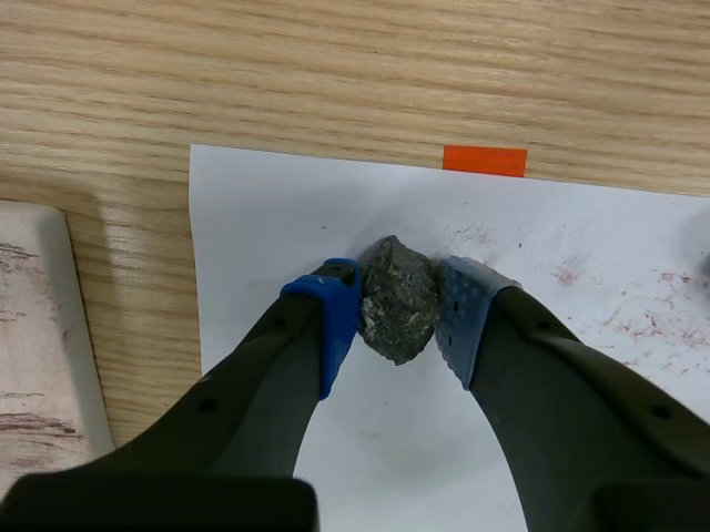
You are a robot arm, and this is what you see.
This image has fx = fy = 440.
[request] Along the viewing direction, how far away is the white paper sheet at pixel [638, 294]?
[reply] 12.3 cm
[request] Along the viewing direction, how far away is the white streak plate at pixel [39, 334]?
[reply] 11.5 cm
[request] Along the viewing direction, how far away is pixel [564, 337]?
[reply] 9.3 cm
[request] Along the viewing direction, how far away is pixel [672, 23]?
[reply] 9.6 cm
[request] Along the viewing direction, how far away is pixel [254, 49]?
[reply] 9.9 cm
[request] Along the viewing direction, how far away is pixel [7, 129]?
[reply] 10.7 cm
